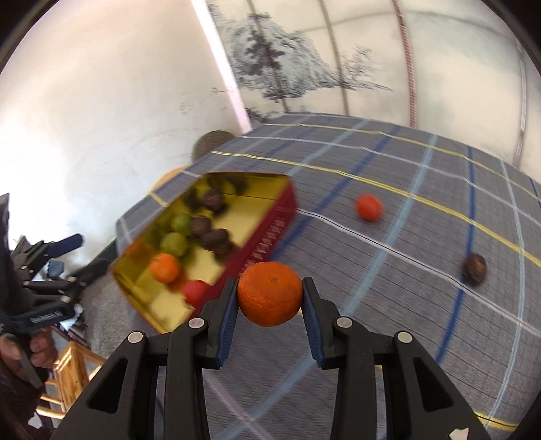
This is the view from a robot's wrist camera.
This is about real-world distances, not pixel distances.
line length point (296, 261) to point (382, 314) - 10.9 centimetres
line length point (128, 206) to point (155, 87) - 99.6 centimetres
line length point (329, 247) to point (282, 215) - 6.8 centimetres
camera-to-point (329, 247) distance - 22.8 centimetres
